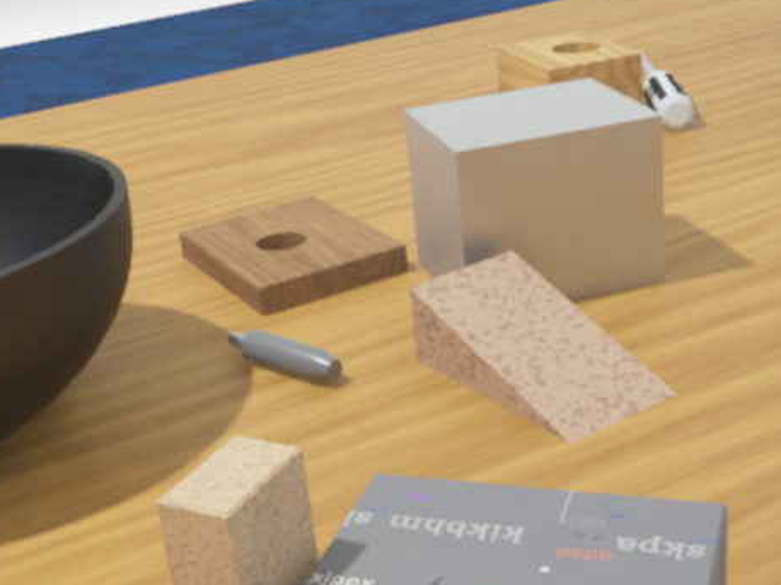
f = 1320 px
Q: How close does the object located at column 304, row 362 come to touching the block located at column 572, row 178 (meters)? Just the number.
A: 0.060
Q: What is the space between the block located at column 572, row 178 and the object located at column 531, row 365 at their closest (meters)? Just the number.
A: 0.008
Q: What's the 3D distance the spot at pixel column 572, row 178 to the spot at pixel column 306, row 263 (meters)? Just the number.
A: 0.114
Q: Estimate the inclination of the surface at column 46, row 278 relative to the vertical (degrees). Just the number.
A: 1
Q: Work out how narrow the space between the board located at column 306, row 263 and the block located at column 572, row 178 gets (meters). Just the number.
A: 0.006
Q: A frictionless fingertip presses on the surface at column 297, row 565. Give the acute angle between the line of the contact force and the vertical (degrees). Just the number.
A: 90
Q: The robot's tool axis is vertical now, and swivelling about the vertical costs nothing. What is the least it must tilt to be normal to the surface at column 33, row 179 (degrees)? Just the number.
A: 84
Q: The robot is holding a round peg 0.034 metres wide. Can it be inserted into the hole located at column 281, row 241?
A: no
